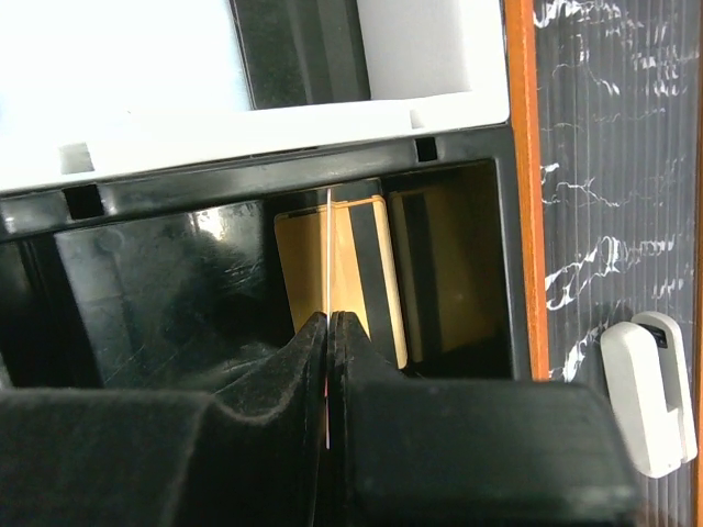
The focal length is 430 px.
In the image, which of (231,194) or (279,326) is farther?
(279,326)

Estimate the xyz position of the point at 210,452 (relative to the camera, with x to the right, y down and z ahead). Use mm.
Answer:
(-13, 17, 39)

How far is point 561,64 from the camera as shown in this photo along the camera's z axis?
247 millimetres

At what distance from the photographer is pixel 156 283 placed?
17.0 centimetres

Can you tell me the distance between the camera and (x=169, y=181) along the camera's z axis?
101mm

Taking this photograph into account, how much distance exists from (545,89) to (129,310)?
242 mm

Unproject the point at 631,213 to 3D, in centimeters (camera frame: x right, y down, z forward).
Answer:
(18.6, -3.6, 28.5)

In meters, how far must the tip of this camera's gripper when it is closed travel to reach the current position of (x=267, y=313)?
0.050

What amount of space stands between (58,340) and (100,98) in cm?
9.1

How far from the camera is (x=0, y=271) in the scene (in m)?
0.141

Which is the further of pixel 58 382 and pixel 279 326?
pixel 279 326

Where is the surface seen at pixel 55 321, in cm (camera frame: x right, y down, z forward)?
(-10.9, 2.0, 15.7)

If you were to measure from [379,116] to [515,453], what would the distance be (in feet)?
0.347

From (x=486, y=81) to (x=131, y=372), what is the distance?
6.59 inches

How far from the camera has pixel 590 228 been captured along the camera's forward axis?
27.2cm

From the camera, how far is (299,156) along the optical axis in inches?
4.43

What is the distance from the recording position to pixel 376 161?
121mm

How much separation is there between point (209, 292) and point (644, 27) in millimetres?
307

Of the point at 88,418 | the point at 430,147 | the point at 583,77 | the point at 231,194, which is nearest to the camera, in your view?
the point at 88,418

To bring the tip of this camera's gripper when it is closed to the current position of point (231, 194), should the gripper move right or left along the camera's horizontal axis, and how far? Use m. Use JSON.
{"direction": "left", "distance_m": 0.022}

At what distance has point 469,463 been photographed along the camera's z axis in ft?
0.099

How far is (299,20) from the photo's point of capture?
0.179 metres

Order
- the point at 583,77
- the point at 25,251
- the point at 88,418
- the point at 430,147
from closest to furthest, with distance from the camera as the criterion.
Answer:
the point at 88,418, the point at 430,147, the point at 25,251, the point at 583,77

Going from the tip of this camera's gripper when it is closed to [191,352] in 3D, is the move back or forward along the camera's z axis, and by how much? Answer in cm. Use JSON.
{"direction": "forward", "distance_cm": 3.1}

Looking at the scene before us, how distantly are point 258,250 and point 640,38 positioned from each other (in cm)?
27.6

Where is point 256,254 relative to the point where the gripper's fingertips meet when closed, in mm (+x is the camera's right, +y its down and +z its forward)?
(-32, -22, 31)
